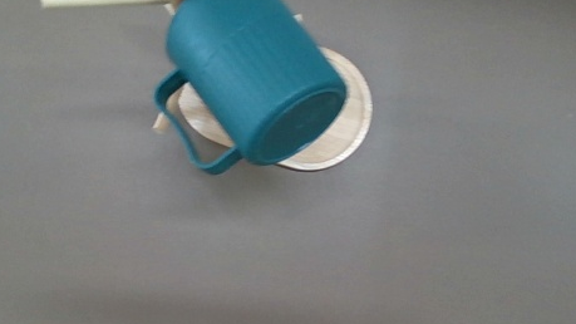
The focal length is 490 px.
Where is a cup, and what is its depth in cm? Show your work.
Position in the image: (236, 43)
Opposite edges: (181, 3), (291, 154)
Apparent size = √((291 - 181)² + (154 - 3)²) = 187 px
True size ≈ 11.5 cm
Distance = focal length · true size / apparent size = 490 · 11.5 / 187 = 30.1 cm
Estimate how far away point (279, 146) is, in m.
0.30
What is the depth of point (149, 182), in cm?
54.6
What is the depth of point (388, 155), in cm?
54.5
